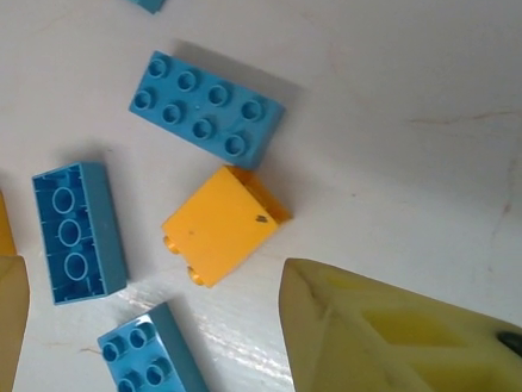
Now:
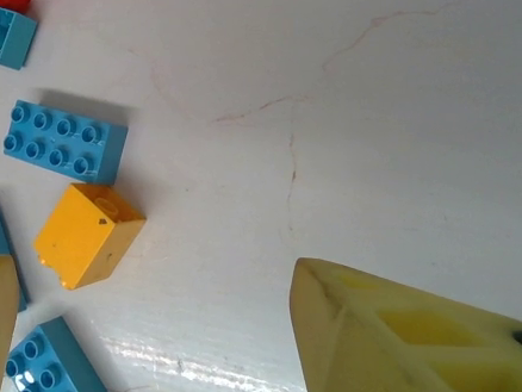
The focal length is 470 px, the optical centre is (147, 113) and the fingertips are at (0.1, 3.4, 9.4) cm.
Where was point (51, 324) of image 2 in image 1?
[158, 312]
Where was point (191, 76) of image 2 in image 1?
[382, 62]
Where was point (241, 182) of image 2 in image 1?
[429, 201]
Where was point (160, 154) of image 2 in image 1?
[323, 146]
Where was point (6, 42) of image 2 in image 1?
out of view
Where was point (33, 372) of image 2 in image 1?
[138, 364]
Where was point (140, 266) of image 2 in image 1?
[275, 268]
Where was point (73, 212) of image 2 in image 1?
[222, 200]
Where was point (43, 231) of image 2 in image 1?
[178, 213]
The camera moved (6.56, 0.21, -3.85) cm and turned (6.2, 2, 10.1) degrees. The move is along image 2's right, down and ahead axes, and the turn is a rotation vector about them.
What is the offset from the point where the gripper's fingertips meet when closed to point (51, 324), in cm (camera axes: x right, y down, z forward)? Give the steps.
Match in image 1: (158, 312)
Lens distortion: small
Without the rotation = (158, 312) rotated by (-6.2, -2, -10.1) degrees = (183, 371)
Disparity in x = 183 - 51 = 132 px
Pixels from centre = 183 - 147 = 36 px
Depth = (focal length * move right - pixels from centre * move ahead) / disparity = (470 * 6.56 - 36 * (-3.85)) / 132 = (3083.2 - (-138.6)) / 132 = 3221.8 / 132 = 24.4 cm
Right of the camera = (x - centre x) * depth / focal length = (51 - 147) * 24.4 / 470 = -5.0 cm
Down from the camera = (y - centre y) * depth / focal length = (324 - 113) * 24.4 / 470 = 11.0 cm
Offset = (right, down, depth) - fingertips = (-5.0, 11.0, 24.4) - (0.1, 3.4, 9.4) = (-5.1, 7.6, 15.0) cm
Would closing now pinch that exact spot? no
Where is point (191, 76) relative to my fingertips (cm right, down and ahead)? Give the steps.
Match in image 1: (382, 62)
Lens distortion: small
Without the rotation = (382, 62) rotated by (-6.2, -2, -10.1) degrees = (352, 75)
Disparity in x = 352 - 191 = 161 px
Pixels from centre = 352 - 147 = 205 px
Depth = (focal length * move right - pixels from centre * move ahead) / disparity = (470 * 6.56 - 205 * (-3.85)) / 161 = (3083.2 - (-789.25)) / 161 = 3872.45 / 161 = 24.1 cm
Right of the camera = (x - centre x) * depth / focal length = (191 - 147) * 24.1 / 470 = 2.3 cm
Down from the camera = (y - centre y) * depth / focal length = (76 - 113) * 24.1 / 470 = -1.9 cm
Offset = (right, down, depth) - fingertips = (2.3, -1.9, 24.1) - (0.1, 3.4, 9.4) = (2.2, -5.3, 14.7) cm
Would closing now pinch that exact spot? no
